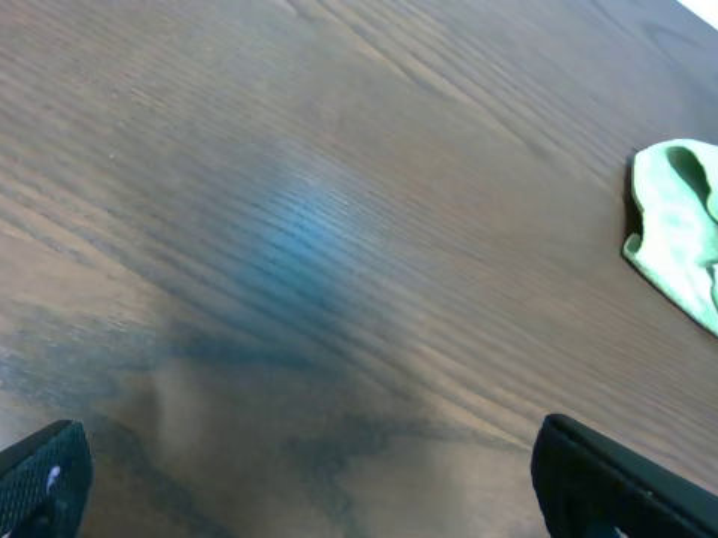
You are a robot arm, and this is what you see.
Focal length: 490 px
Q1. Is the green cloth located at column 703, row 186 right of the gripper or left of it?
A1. right

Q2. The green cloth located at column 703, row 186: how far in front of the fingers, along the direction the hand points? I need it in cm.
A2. 26.5

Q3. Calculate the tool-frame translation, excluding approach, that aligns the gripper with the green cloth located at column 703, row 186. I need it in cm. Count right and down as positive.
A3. (28.7, 2.5)

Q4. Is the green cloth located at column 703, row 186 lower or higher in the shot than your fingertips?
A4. higher

